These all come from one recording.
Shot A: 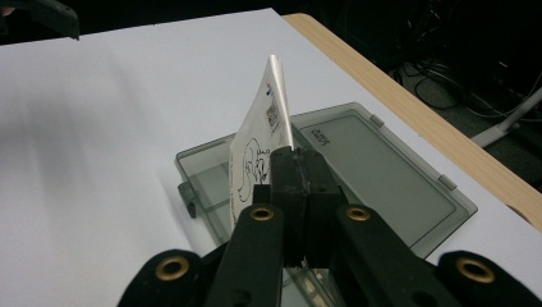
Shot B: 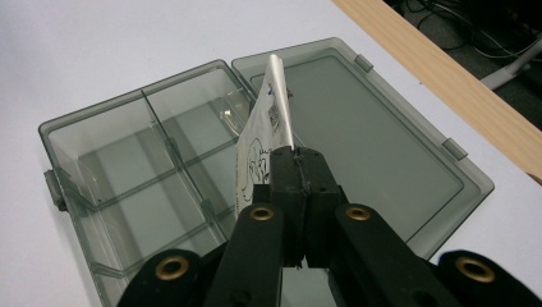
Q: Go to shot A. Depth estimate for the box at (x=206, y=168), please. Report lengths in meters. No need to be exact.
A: ~0.31 m.
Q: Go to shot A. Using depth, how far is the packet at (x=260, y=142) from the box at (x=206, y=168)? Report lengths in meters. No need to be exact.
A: ~0.19 m.
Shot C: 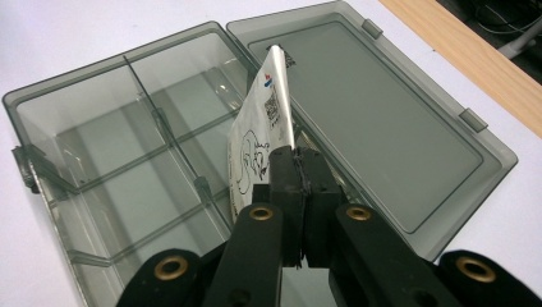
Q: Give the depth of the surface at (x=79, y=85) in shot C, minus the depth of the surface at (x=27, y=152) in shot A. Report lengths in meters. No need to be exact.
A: -0.13 m.
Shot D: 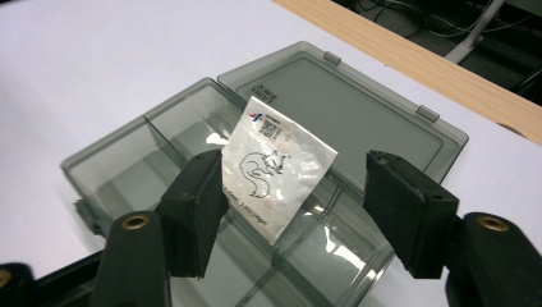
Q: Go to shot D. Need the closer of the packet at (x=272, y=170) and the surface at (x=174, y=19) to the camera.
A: The packet at (x=272, y=170).
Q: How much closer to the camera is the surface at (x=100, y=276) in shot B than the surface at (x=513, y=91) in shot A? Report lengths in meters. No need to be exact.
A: 1.45 m.
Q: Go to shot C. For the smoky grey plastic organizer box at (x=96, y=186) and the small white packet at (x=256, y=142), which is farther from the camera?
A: The smoky grey plastic organizer box.
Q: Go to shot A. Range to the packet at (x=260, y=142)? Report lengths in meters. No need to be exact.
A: ~0.13 m.
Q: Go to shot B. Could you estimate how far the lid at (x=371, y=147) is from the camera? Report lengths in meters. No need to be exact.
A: ~0.24 m.
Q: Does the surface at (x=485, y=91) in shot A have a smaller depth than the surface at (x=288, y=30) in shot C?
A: No.
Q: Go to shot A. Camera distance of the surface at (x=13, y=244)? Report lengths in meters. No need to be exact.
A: ~0.23 m.
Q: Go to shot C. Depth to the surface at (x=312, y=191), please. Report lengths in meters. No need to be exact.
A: ~0.07 m.
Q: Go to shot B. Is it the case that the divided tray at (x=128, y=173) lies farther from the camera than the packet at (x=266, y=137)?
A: Yes.
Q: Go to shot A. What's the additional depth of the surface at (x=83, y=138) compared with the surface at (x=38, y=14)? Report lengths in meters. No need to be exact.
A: ~0.08 m.
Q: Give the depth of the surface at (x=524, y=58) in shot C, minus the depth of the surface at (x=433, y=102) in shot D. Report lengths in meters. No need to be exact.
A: 0.99 m.
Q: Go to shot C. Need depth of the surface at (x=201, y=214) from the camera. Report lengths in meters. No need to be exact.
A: ~0.17 m.
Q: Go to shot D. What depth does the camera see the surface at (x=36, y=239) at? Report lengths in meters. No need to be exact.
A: ~0.20 m.
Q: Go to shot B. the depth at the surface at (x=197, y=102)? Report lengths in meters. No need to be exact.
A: ~0.23 m.
